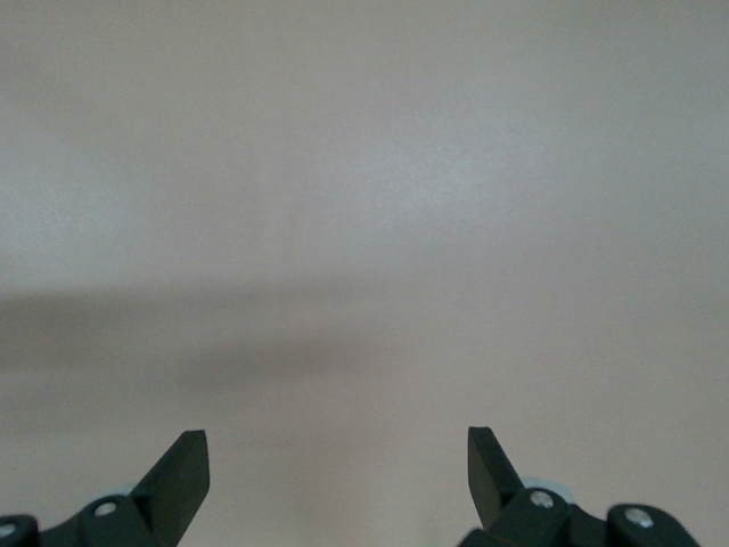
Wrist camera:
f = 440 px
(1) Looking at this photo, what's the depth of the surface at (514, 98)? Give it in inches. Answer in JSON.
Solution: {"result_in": 23.0}
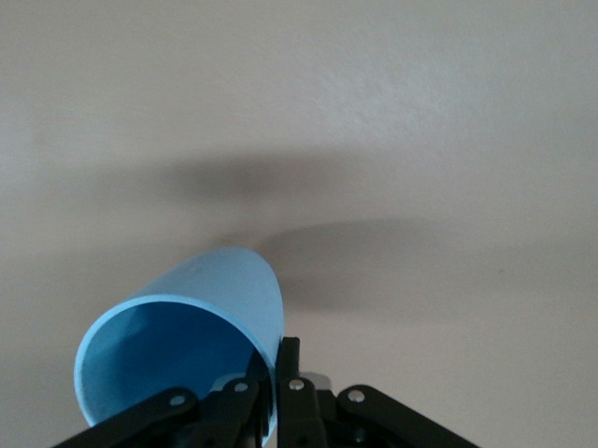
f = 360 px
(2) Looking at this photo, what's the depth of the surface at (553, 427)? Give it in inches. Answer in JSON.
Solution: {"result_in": 11.4}
